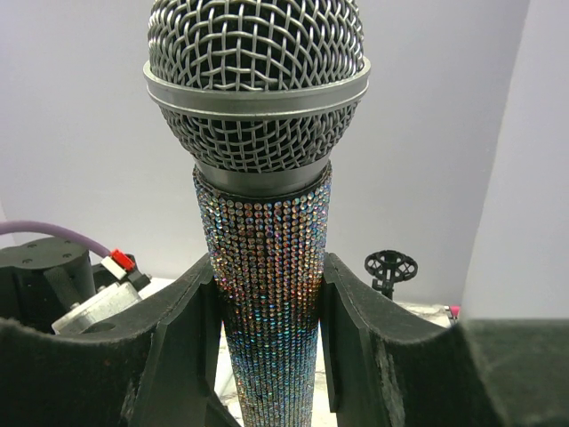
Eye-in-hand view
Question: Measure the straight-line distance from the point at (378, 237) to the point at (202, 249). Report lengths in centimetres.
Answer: 43.7

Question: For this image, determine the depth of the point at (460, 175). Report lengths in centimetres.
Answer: 71.7

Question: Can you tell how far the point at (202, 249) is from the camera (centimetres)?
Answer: 89.2

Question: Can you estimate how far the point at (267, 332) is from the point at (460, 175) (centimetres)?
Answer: 71.6

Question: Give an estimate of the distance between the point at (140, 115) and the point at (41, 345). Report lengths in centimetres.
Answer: 82.7

